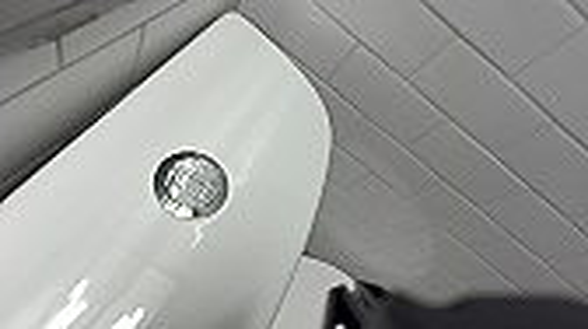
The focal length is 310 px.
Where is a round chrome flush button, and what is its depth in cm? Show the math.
Position in the image: (190, 183)
Edge pixels: (155, 185), (225, 185)
Apparent size = 225 − 155 = 70 px
Real size ≈ 5.3 cm
Depth = focal length × real size ÷ apparent size = 310 × 5.3 ÷ 70 = 23.5 cm
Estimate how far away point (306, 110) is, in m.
0.354
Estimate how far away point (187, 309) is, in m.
0.206
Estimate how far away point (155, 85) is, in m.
0.281
